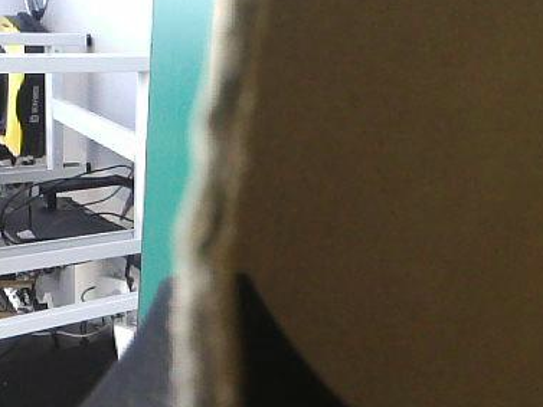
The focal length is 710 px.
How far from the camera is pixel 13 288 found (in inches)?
125.12

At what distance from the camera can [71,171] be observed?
297.6cm

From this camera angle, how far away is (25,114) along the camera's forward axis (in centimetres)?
321.5

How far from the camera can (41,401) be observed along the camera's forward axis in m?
2.336

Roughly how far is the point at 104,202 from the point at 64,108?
466mm

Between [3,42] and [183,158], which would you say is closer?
[183,158]

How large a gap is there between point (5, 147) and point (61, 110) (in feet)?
2.286

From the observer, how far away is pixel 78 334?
237.8cm

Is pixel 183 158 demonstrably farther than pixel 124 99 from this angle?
No

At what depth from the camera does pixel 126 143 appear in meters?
2.480

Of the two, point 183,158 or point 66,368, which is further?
point 66,368

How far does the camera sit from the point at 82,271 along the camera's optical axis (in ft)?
8.819

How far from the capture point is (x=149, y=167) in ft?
2.030

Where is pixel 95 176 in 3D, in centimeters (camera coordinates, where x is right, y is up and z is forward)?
(-69.0, 10.5, 275.2)

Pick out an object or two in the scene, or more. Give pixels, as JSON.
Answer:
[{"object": "board", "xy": [464, 118]}]

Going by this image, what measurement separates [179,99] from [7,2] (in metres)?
3.481

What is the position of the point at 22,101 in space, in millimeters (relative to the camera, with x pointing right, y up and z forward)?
(-1154, 472, 3190)

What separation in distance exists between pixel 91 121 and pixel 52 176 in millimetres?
368
